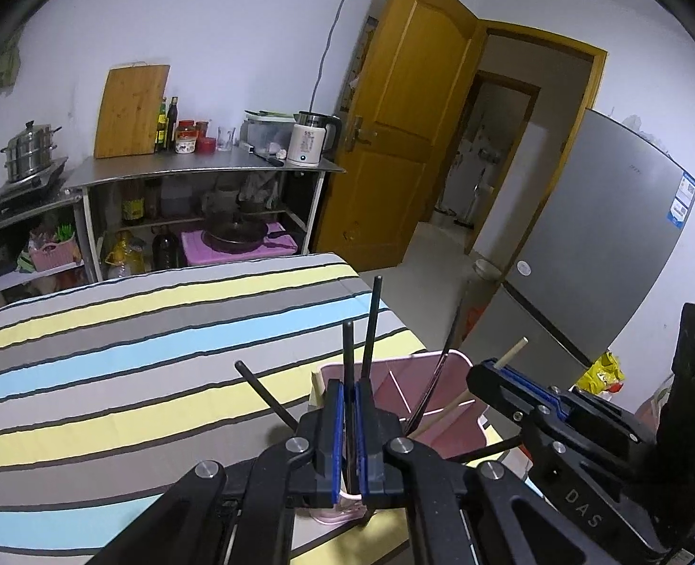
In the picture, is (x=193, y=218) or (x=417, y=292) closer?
(x=193, y=218)

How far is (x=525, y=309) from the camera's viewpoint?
948 millimetres

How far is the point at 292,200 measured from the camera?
1.55 meters

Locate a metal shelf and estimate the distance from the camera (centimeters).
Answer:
[203, 170], 92.1 centimeters

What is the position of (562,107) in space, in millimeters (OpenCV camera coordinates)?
(1926, -1671, 1749)

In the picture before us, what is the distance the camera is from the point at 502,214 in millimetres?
2571

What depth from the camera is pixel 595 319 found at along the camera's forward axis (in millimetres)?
716

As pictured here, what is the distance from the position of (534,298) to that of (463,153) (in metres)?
2.92

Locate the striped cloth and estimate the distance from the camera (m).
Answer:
[117,360], 0.281 m

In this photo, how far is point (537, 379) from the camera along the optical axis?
0.91 meters

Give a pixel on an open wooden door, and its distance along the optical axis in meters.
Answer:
(402, 136), 1.474 meters

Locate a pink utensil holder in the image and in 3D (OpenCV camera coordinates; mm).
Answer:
(463, 433), at (112, 142, 236)

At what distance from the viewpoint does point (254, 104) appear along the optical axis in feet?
4.10

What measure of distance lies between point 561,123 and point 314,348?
2892 millimetres

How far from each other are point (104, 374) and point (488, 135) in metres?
4.16

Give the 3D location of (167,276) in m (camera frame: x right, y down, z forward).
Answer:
(-0.311, -0.018, 0.438)

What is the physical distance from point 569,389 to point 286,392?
1047 mm

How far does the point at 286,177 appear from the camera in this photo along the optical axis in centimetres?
157.1

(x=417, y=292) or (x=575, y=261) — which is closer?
(x=575, y=261)

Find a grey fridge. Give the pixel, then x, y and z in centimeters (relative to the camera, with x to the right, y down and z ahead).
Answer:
(592, 274), at (81.4, -5.2, 71.8)

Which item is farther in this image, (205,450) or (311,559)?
(205,450)

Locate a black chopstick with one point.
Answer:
[348,350]

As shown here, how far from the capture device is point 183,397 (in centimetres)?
27.8
